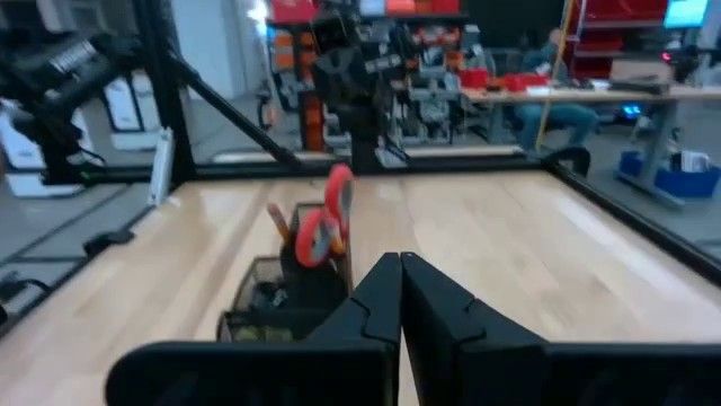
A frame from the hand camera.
Operator: Roughly how much farther back than the surface at <126, 129> is the surface at <220, 26> (feet)? Return JSON.
Robot: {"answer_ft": 3}
Operator: Is the surface at <638, 183> nearer than 16 feet to the camera or not? Return JSON.
Robot: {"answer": true}
Operator: Depth estimate for the surface at <685, 152>, please. [feet] Return JSON.
Robot: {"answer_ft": 9}
Operator: the depth at the surface at <98, 221> (feet)? Return JSON.
Robot: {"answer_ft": 8}
Operator: Estimate how far from the lens the surface at <454, 122> is. [feet] Return JSON.
Robot: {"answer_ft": 8}
Operator: Compute the depth of the surface at <474, 89> in camera coordinates. [feet] Return JSON.
Robot: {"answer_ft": 8}
